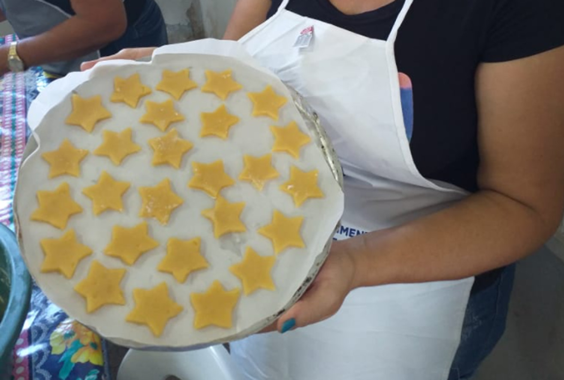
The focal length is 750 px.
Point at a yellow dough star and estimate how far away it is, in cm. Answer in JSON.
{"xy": [153, 308], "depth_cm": 79.4}
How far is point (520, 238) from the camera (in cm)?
86.8
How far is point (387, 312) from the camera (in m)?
0.95
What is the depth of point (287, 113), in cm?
92.2
